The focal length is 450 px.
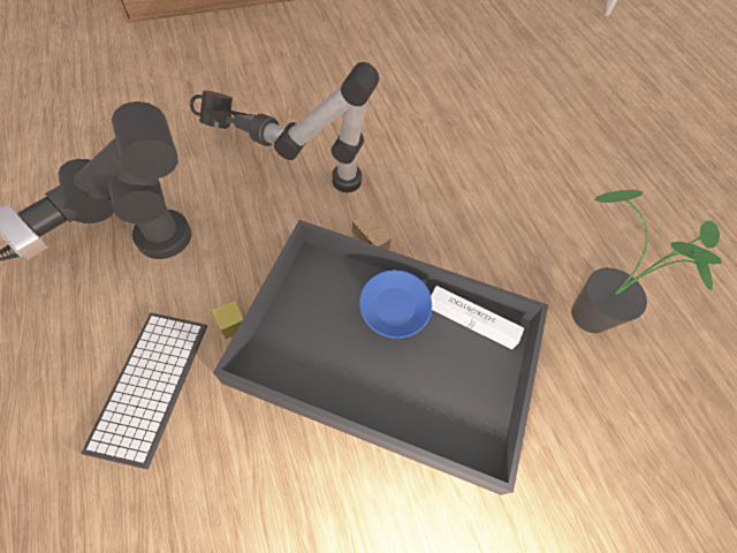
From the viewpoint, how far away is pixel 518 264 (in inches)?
44.25

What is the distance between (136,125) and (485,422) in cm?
88.7

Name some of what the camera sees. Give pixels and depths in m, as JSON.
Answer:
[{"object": "box", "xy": [371, 232], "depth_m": 1.088}, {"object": "plate", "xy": [395, 304], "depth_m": 1.004}, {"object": "block", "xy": [228, 318], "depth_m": 0.953}, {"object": "mug", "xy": [212, 104], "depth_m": 1.154}]

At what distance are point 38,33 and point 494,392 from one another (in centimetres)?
177.0

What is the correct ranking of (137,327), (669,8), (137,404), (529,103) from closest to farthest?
(137,404), (137,327), (529,103), (669,8)

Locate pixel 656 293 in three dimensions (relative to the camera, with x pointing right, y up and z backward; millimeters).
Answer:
(713, -41, -1106)

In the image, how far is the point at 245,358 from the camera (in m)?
0.962

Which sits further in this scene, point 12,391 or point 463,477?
point 12,391

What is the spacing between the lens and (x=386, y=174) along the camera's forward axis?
49.02 inches

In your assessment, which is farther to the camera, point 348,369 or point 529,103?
point 529,103

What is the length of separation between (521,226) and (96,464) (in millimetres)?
1095

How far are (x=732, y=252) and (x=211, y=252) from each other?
134.8cm

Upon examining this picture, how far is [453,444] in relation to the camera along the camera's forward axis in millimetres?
900

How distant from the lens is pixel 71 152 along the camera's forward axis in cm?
121.9

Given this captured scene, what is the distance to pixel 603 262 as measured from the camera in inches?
44.97

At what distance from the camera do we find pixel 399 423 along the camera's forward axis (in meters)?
0.914

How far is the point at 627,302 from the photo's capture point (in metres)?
0.953

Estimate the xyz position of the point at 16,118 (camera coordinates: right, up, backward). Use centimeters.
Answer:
(-99.9, 45.0, -127.0)
